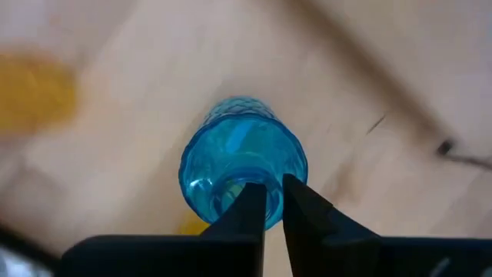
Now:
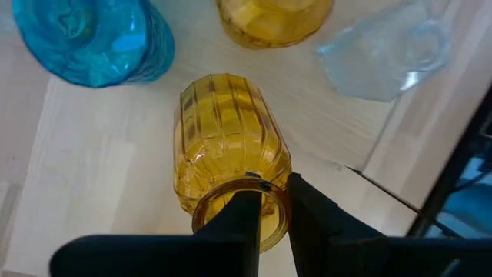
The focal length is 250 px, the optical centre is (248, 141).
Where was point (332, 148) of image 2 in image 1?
[466, 127]
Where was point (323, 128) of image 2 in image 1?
[465, 100]
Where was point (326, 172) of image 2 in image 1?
[423, 165]
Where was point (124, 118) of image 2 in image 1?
[241, 23]
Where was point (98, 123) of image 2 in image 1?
[210, 18]
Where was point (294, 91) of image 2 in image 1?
[452, 46]
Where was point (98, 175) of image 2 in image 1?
[184, 81]
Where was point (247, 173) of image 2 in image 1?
moved
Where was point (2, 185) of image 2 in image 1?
[69, 52]
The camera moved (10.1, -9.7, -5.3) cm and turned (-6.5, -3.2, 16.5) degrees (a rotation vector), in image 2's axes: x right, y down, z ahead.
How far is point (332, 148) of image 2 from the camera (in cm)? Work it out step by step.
Match in image 1: (466, 127)
Lens distortion: small
Corrected for the turn = (466, 127) rotated by (6.5, 3.2, -16.5) degrees = (480, 28)
Shift in x = 480 - 332 = 148 px
Pixels from centre = 480 - 248 = 232 px
Depth = (focal length * move right - pixels from centre * move ahead) / shift = (250 * 10.1 - 232 * (-5.3)) / 148 = (2525 - (-1229.6)) / 148 = 3754.6 / 148 = 25.4 cm
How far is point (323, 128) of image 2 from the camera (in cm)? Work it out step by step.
Match in image 1: (465, 100)
Lens distortion: small
Corrected for the turn = (465, 100) rotated by (6.5, 3.2, -16.5) degrees = (473, -1)
Shift in x = 473 - 323 = 150 px
Pixels from centre = 473 - 248 = 225 px
Depth = (focal length * move right - pixels from centre * move ahead) / shift = (250 * 10.1 - 225 * (-5.3)) / 150 = (2525 - (-1192.5)) / 150 = 3717.5 / 150 = 24.8 cm
